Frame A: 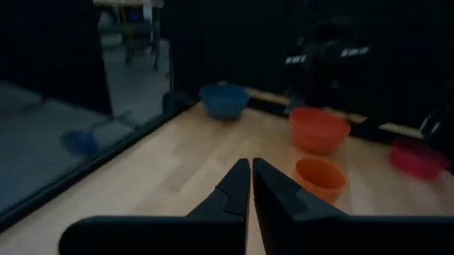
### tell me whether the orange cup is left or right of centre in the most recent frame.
right

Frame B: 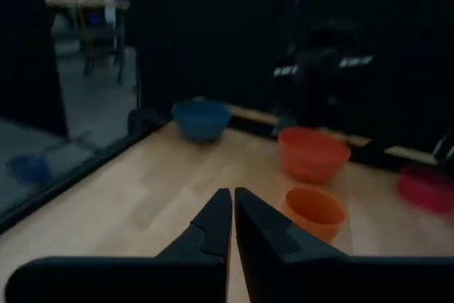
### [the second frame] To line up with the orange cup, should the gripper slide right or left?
right

